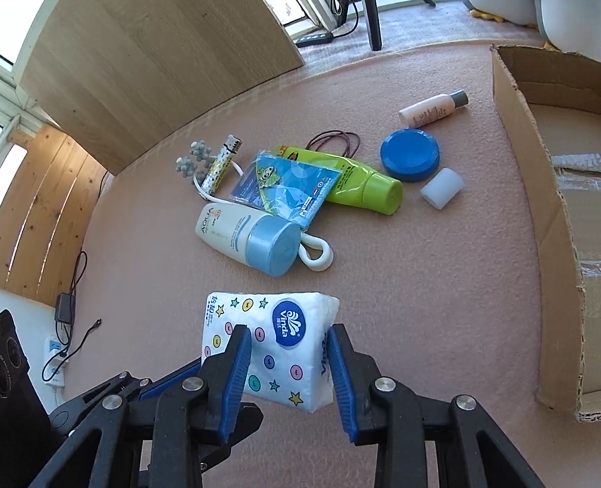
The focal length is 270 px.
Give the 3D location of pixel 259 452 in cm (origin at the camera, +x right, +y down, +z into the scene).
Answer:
(-3.1, 16.5, 17.0)

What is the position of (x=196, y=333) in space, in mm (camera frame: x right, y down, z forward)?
(-102, 88, 247)

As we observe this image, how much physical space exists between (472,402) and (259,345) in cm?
9.3

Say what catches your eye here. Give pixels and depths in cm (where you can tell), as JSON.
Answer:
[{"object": "box", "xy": [561, 238]}, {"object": "tissue pack", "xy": [273, 344], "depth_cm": 11.6}, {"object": "sunscreen", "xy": [242, 238], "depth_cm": 21.4}, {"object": "pink mat", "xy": [420, 309], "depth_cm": 16.6}]

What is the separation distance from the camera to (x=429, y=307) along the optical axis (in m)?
0.163

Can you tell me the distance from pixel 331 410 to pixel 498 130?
0.867ft

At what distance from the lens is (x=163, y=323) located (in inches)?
10.93

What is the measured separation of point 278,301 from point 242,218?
0.389ft

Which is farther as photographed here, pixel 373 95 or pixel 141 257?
pixel 141 257

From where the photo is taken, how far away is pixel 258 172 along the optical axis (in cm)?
26.4

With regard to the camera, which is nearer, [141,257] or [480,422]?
[480,422]

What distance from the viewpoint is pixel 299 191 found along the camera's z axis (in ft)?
0.748

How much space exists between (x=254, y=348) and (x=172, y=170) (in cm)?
37.9

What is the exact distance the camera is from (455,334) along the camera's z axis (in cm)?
14.8

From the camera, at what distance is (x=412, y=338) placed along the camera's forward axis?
6.32 inches

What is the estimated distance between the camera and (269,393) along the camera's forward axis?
0.111 metres

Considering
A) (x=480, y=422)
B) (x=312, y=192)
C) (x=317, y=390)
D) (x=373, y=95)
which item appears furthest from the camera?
(x=373, y=95)

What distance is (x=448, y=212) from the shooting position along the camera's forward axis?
0.589 ft
